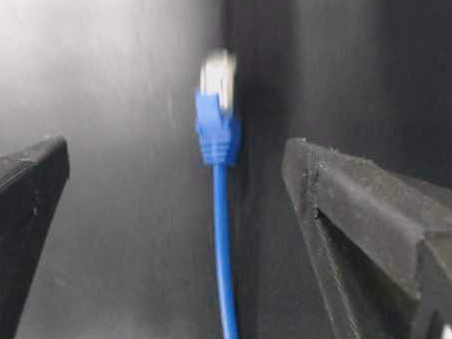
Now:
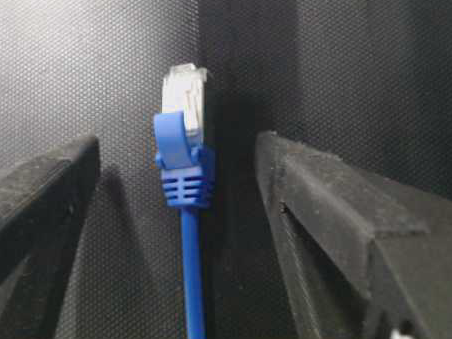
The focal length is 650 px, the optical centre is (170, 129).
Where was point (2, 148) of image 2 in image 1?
[74, 122]
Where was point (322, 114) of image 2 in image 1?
[325, 99]
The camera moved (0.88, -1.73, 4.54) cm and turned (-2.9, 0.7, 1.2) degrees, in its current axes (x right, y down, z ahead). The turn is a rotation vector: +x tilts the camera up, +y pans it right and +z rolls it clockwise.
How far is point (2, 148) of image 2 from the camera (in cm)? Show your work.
Same point in image 1: (74, 122)
Lens distortion: small
With the camera's turn undone = (74, 122) rotated by (2.9, -0.7, -1.2) degrees = (65, 91)
Shift in x = 65 - 2 = 63 px
Pixels from centre = 65 - 170 = -105 px
Depth = (focal length * move right - pixels from centre * move ahead) / shift = (650 * 0.88 - (-105) * 4.54) / 63 = (572 - (-476.7)) / 63 = 1048.7 / 63 = 16.6 cm
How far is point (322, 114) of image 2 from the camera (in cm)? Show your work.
Same point in image 1: (325, 99)
Lens distortion: small
With the camera's turn undone = (325, 99) rotated by (2.9, -0.7, -1.2) degrees = (316, 63)
Shift in y = 63 - 114 = -51 px
Pixels from centre = 63 - 129 = -66 px
Depth = (focal length * move down - pixels from centre * move ahead) / shift = (650 * (-1.73) - (-66) * 4.54) / (-51) = (-1124.5 - (-299.64)) / (-51) = -824.86 / (-51) = 16.2 cm
